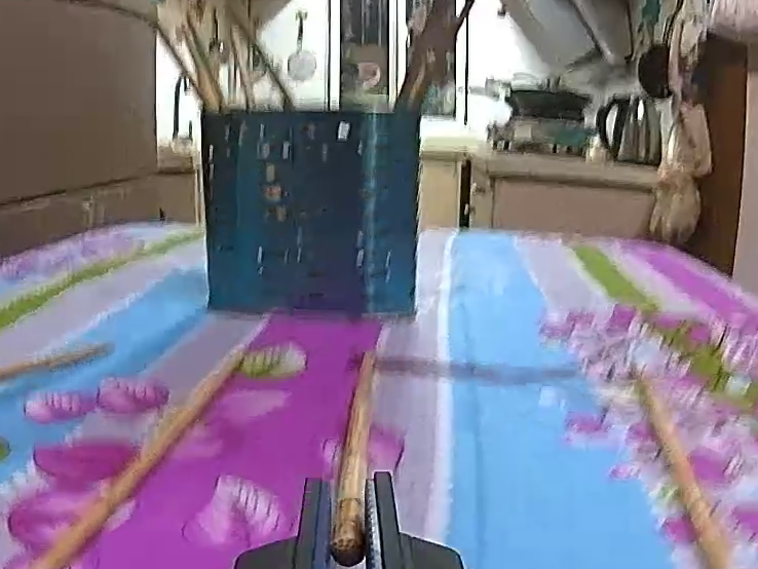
With the gripper opened to 2 inches, will the basket at [307, 194] fit between the fingers?
Answer:
No.
